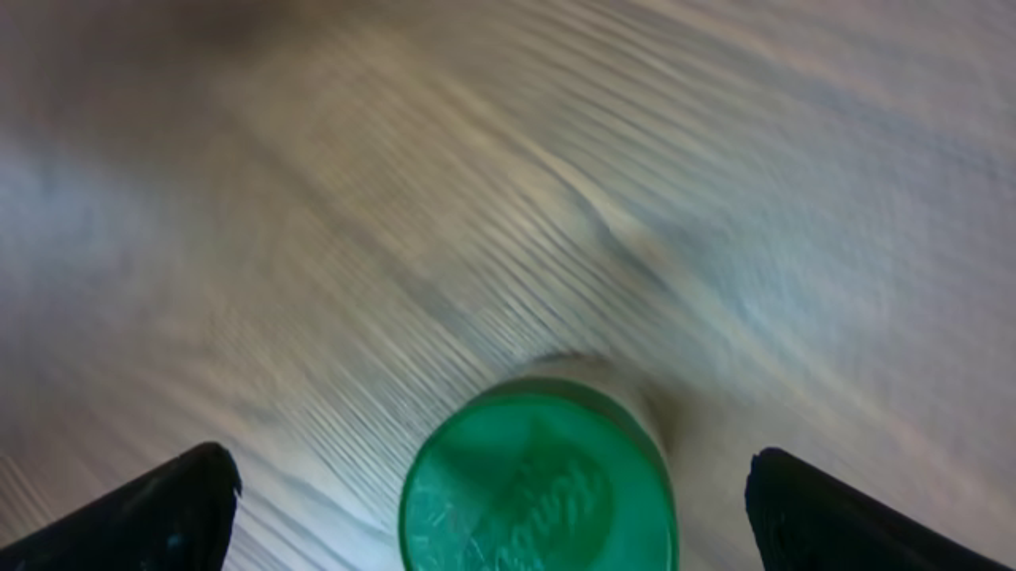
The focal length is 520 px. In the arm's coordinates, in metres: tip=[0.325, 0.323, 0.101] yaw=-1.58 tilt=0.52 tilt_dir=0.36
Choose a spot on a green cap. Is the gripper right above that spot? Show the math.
Green cap: at (537, 494)
Where the gripper would land: (521, 444)
Offset right in the image ~ 0.003 m
Offset up in the image ~ -0.011 m
Image right, in the arm's axes = (cos(yaw), sin(yaw)) = (cos(-1.58), sin(-1.58)) = (-0.009, -1.000)
Image up, in the arm's axes = (-sin(yaw), cos(yaw)) = (1.000, -0.009)
Move = offset right * image right + offset up * image up = 0.003 * (-0.009, -1.000) + (-0.011) * (1.000, -0.009) = (-0.011, -0.003) m
Target = tip + move = (0.325, 0.323) + (-0.011, -0.003) = (0.314, 0.320) m
Distance to move = sqrt((-0.011)**2 + (-0.003)**2) = 0.011 m
Lined up (within 0.02 m)? 0.011 < 0.02, so yes
